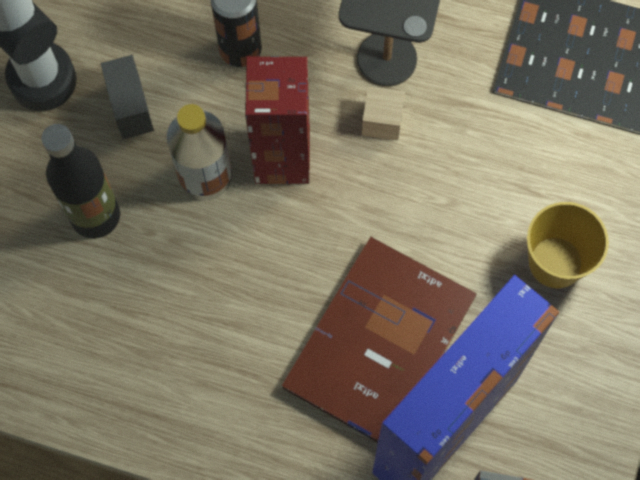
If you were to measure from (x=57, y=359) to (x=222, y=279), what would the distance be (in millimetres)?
209

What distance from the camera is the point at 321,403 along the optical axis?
1.450 m

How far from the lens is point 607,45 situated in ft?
5.243

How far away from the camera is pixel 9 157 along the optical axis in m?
1.566

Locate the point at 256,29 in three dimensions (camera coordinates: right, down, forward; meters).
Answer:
(-0.075, -0.249, 1.537)

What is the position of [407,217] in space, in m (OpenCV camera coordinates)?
(0.103, -0.027, 1.538)

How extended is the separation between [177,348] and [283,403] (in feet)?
0.451

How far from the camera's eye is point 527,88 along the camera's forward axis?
1.580m

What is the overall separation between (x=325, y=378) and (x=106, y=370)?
25.0cm

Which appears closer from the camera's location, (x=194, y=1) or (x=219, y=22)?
(x=219, y=22)

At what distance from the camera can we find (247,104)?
53.81 inches

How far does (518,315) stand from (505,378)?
7.0 cm

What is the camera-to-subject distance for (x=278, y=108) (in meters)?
1.365

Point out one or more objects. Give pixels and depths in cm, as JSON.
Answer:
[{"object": "bottle", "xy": [79, 184], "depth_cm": 138.9}, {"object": "cup", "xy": [565, 244], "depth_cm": 152.1}]

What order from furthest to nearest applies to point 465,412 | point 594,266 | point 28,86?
1. point 28,86
2. point 594,266
3. point 465,412

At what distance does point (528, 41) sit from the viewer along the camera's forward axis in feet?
5.251

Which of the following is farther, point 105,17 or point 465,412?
point 105,17

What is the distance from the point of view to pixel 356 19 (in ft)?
4.694
